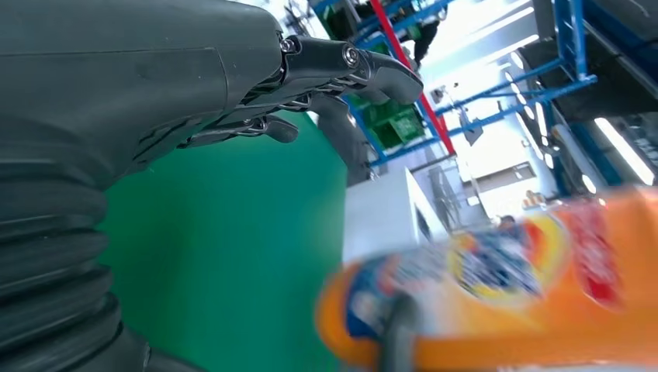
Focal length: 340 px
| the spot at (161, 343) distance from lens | 36.5 centimetres |
